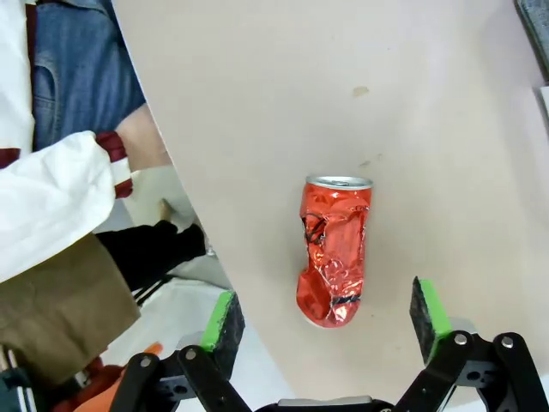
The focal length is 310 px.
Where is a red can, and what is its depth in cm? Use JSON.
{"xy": [334, 210], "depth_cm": 21.3}
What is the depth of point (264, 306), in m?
0.319
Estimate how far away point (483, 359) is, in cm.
7.5
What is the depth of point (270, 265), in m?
0.301
